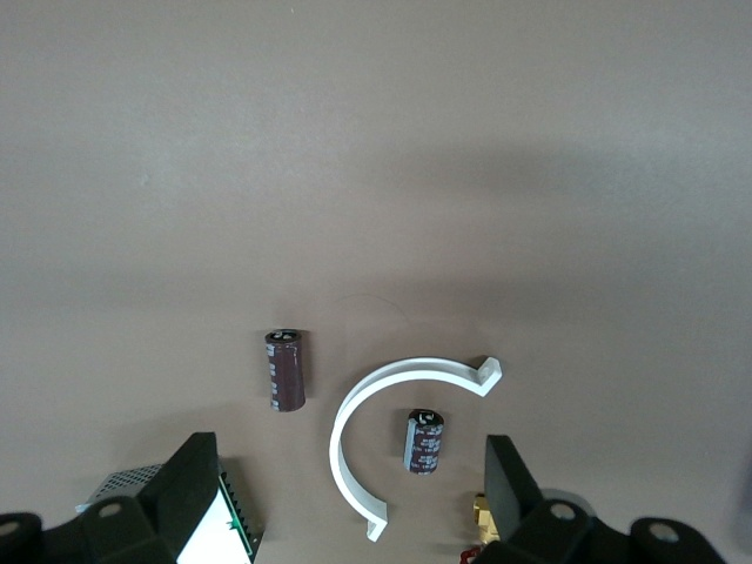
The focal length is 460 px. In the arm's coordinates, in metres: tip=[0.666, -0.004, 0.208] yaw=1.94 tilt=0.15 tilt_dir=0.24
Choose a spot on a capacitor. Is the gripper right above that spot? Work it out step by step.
Capacitor: at (283, 341)
Going straight down, the gripper lands at: (371, 301)
Offset right in the picture ≈ -0.070 m
Offset up in the picture ≈ -0.025 m
Picture right, in the arm's axes = (cos(yaw), sin(yaw)) = (cos(1.94), sin(1.94)) = (-0.361, 0.933)
Picture up, in the arm's axes = (-sin(yaw), cos(yaw)) = (-0.933, -0.361)
Move = offset right × picture right + offset up × picture up = -0.070 × (-0.361, 0.933) + (-0.025) × (-0.933, -0.361) = (0.049, -0.056) m
Target = tip + move = (0.666, -0.004) + (0.049, -0.056) = (0.715, -0.060) m
Distance to move = √(0.049² + (-0.056)²) = 0.074 m
Lined up (within 0.02 m)? 0.074 ≥ 0.02, so no
